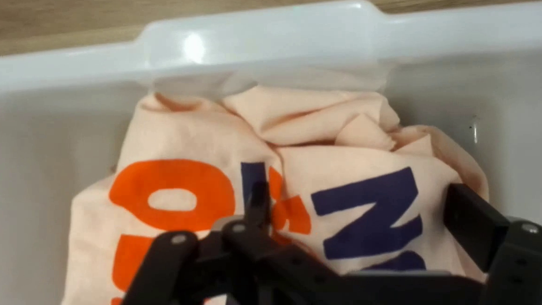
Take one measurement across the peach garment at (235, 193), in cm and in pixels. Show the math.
Physical size ≈ 19.3 cm
Opposite edges: (71, 209), (481, 170)
Apparent size = √((481 − 71)² + (209 − 170)²) = 412 px
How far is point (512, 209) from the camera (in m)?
0.169
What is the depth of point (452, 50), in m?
0.100
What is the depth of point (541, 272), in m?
0.088
